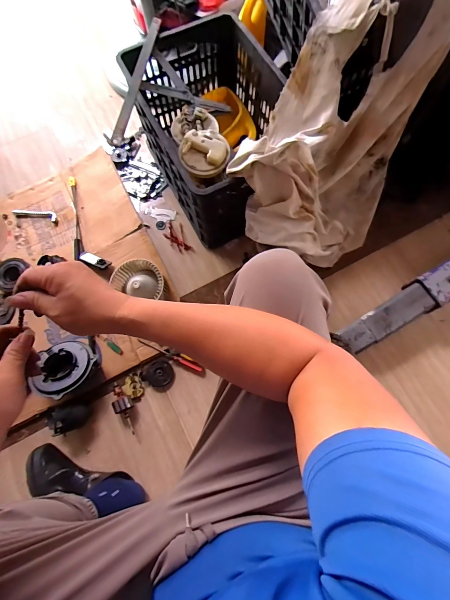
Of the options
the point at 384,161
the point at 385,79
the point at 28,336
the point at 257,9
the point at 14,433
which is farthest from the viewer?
the point at 257,9

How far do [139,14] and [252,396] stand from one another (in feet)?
4.797

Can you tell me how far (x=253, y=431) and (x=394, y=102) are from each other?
77.5 centimetres

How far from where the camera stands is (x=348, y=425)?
0.225 metres

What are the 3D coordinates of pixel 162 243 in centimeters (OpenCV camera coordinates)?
(-19.1, -17.5, 91.8)

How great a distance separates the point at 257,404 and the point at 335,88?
70.3 centimetres

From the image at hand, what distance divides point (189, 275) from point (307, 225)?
369 mm

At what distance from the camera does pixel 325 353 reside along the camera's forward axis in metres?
0.297

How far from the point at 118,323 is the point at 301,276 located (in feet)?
0.738

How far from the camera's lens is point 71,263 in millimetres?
323

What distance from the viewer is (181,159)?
72.3cm

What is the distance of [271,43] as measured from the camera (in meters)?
1.047

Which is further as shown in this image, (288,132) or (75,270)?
(288,132)

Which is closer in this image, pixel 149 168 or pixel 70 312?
pixel 70 312

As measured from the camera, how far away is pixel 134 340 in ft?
2.684

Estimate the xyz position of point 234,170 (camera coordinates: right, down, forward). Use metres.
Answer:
(0.019, -0.274, 0.632)

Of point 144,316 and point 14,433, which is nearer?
point 144,316

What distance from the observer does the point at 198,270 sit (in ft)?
2.930

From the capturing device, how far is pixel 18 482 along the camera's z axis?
695 mm

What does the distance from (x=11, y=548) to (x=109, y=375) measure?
0.431 metres

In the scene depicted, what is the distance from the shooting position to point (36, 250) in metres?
0.926

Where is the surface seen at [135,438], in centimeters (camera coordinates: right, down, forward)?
(-22.4, 34.5, 74.6)

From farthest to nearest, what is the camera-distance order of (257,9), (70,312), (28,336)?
1. (257,9)
2. (28,336)
3. (70,312)
